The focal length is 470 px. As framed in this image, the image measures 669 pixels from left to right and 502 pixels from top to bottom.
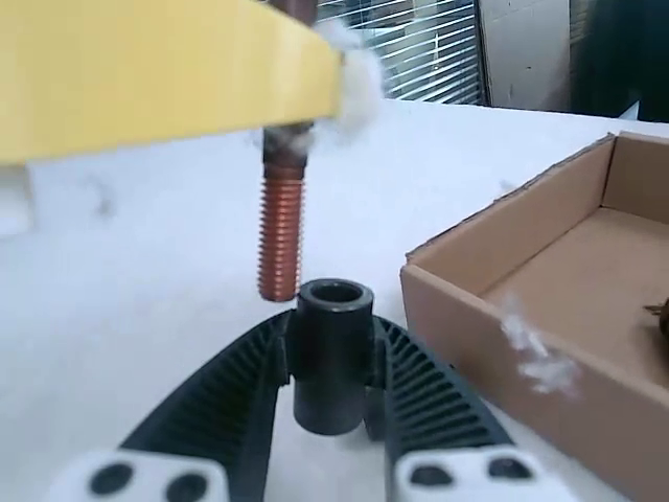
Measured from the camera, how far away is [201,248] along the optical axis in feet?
0.941

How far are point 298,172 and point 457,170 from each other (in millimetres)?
257

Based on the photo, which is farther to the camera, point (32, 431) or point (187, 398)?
point (32, 431)

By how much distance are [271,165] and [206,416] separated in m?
0.050

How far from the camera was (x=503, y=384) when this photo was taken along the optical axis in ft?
0.528

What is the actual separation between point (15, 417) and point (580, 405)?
0.210 metres

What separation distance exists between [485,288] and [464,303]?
0.065 meters

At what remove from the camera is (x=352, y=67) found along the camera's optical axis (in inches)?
3.33

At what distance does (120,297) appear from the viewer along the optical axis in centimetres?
25.4

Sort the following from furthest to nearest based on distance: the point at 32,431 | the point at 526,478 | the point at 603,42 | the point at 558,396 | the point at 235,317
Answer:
the point at 603,42
the point at 235,317
the point at 32,431
the point at 558,396
the point at 526,478

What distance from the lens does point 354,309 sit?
4.25 inches

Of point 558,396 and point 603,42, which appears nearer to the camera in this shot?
point 558,396

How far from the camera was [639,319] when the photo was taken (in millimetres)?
190

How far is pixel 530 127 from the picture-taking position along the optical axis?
38.6cm

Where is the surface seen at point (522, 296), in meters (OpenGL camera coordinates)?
(0.079, -0.020, -0.210)

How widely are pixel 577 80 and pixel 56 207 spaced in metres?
1.466

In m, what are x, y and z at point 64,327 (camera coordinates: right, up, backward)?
(-0.140, -0.038, -0.237)

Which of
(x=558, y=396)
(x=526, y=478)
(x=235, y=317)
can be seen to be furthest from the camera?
(x=235, y=317)

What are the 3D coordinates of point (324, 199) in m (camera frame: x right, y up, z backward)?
(-0.013, 0.036, -0.323)

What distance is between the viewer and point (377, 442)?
6.28 inches

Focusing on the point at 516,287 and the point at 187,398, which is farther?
the point at 516,287

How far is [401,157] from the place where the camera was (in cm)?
36.8

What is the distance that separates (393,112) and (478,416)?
414 millimetres
